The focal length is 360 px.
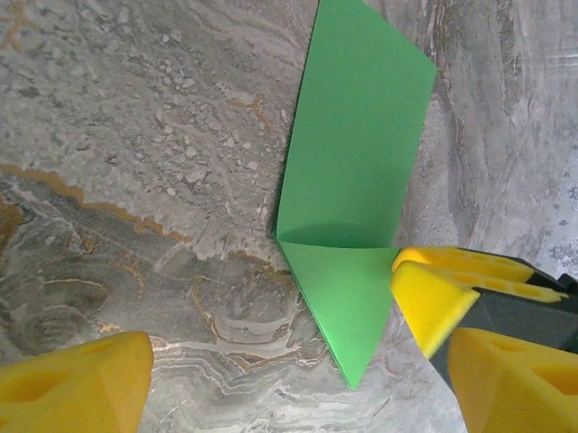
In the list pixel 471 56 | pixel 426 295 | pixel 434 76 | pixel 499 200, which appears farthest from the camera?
pixel 499 200

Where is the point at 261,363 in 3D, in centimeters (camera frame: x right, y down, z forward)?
(-1.4, 6.4, 15.5)

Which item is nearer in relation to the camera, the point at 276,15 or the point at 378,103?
the point at 276,15

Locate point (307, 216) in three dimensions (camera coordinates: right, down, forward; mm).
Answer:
(6, 0, 153)

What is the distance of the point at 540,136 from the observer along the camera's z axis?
417mm

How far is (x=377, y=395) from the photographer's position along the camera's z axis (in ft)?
0.843

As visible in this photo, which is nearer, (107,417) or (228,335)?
(107,417)

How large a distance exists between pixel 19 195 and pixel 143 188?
2.9 cm

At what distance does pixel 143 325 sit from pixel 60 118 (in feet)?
0.209

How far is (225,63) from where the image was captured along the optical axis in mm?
109

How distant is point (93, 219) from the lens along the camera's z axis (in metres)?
0.093

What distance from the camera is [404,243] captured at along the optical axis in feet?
0.742

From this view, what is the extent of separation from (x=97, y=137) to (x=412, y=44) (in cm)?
15.7

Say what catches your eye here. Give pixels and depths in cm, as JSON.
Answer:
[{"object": "paper", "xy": [352, 180], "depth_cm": 16.9}]

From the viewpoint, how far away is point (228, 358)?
0.140 m

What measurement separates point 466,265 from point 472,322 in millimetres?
47

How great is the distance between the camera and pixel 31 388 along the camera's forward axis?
0.071 meters

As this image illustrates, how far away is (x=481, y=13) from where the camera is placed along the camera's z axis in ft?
0.742
